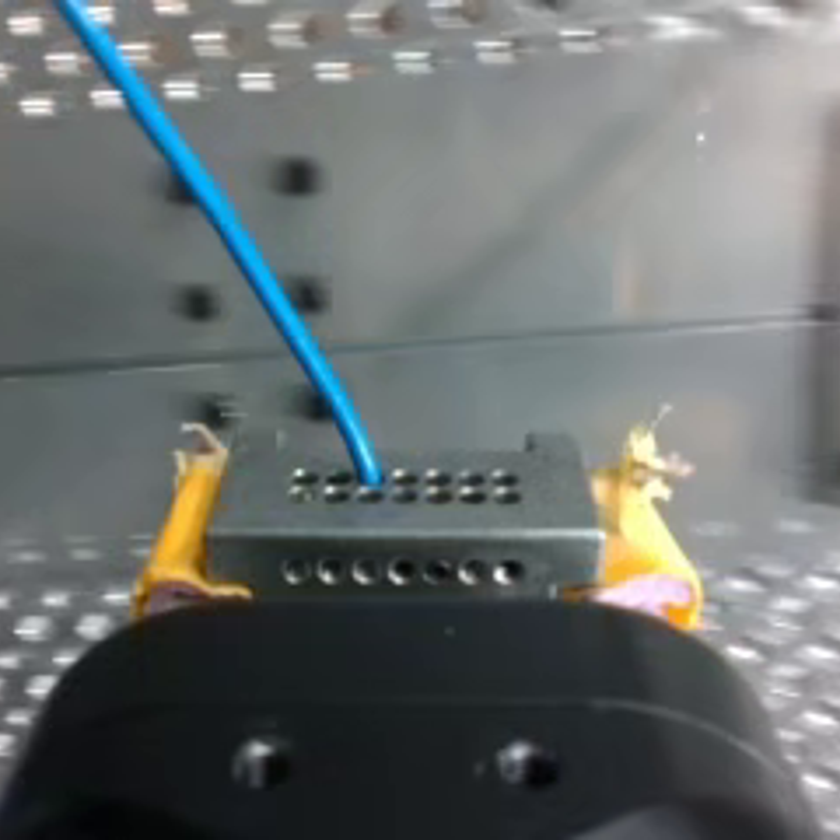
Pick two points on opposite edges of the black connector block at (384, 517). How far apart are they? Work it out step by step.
Actual size ≈ 4.2 cm
Opposite edges: (214, 520), (596, 514)
Size in pixels = √((596 - 214)² + (520 - 514)²) = 382 px
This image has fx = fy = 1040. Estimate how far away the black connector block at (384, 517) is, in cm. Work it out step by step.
Depth = focal length · actual size / size in pixels = 1040 · 4.2 / 382 = 11.4 cm
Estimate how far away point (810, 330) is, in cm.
25.9
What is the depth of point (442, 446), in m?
0.28
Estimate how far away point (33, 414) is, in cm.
30.3
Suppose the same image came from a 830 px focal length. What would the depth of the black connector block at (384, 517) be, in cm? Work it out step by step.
Depth = focal length · actual size / size in pixels = 830 · 4.2 / 382 = 9.1 cm
